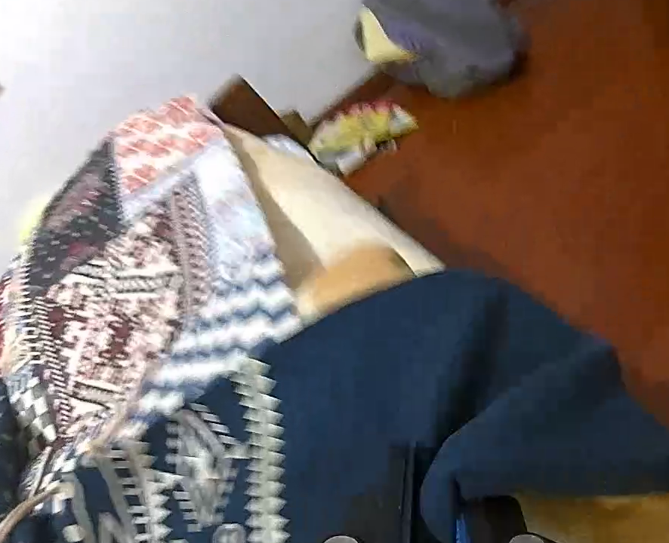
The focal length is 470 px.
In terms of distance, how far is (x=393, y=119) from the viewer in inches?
48.47

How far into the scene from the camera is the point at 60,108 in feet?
3.449

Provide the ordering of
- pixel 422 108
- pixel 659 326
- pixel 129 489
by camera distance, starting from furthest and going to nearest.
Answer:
pixel 422 108, pixel 659 326, pixel 129 489

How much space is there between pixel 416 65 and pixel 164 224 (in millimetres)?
885

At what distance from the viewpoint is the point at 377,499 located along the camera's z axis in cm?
8.8

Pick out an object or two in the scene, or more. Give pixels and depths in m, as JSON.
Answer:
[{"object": "hoodie", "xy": [256, 433], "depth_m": 0.176}]

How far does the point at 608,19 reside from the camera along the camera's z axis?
1.026 metres

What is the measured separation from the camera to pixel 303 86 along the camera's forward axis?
130.2cm

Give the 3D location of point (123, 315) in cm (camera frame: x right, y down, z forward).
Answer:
(-19.8, 3.4, 40.1)

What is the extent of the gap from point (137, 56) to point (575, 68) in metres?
1.116

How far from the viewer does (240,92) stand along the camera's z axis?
2.147 feet

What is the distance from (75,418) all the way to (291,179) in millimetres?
300

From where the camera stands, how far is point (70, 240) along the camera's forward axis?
0.487 m

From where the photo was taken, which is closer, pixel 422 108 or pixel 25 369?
pixel 25 369

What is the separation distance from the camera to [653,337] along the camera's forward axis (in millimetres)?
563

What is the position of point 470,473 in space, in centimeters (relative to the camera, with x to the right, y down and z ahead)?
(2.8, 4.2, 8.7)

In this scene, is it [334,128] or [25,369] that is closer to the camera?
[25,369]

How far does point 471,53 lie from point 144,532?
1166 millimetres
